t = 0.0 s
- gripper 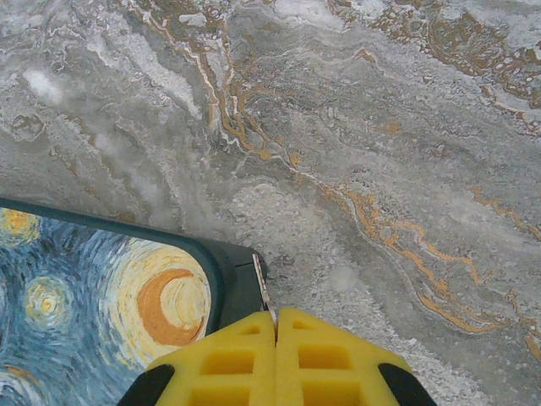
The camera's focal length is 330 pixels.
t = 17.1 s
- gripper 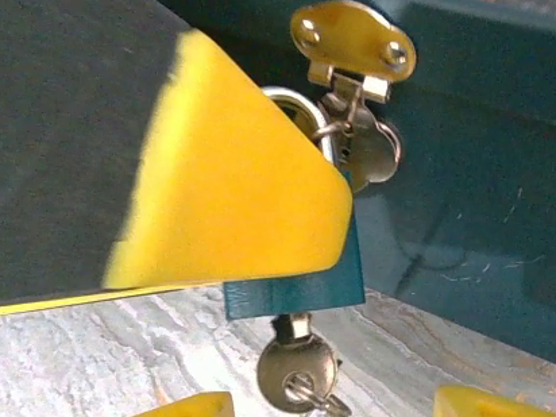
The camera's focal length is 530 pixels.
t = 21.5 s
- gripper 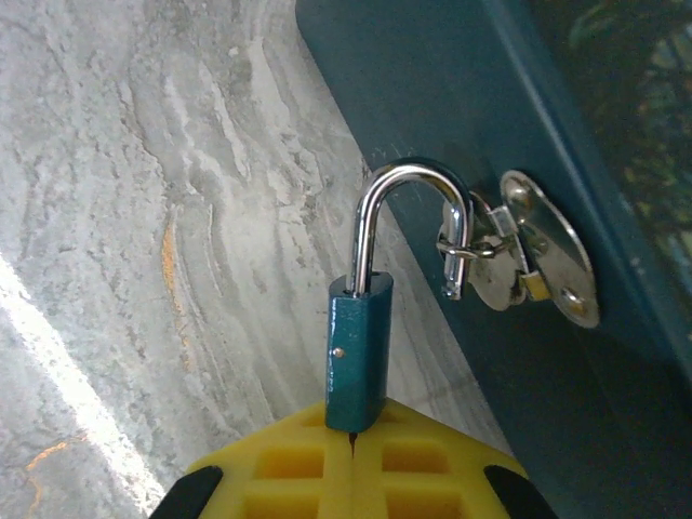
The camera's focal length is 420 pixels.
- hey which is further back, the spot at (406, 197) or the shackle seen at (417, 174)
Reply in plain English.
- The farther one is the spot at (406, 197).
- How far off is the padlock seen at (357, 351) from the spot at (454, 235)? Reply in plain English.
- My estimate is 0.026 m.
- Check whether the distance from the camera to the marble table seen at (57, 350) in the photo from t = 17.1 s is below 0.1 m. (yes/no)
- no
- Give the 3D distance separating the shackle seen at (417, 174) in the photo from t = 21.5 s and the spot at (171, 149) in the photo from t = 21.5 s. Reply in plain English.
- They're about 0.073 m apart.
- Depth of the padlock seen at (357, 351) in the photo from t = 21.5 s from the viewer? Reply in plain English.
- The camera is 0.074 m from the padlock seen at (357, 351) in the photo from t = 21.5 s.
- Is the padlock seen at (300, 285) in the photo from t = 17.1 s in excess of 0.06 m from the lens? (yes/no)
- yes
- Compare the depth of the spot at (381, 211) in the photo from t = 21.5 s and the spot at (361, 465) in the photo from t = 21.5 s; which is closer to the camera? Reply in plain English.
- I'd say the spot at (361, 465) in the photo from t = 21.5 s.
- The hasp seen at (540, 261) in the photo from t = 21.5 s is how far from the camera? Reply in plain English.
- Looks like 0.059 m.
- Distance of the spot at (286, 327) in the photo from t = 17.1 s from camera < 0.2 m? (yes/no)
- yes
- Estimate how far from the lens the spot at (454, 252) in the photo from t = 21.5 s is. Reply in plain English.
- The depth is 0.072 m.
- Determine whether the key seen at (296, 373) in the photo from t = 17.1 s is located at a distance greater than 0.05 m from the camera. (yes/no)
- yes
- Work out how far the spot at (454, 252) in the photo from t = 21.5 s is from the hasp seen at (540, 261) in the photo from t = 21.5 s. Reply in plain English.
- Close to 0.016 m.
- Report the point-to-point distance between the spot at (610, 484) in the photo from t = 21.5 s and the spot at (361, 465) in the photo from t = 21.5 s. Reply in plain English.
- Approximately 0.048 m.
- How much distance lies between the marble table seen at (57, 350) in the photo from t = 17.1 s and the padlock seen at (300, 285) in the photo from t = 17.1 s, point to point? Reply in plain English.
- About 0.165 m apart.
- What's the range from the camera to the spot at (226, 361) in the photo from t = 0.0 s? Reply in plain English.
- Roughly 0.073 m from the viewpoint.
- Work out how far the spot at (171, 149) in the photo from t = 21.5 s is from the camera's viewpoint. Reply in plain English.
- About 0.111 m.
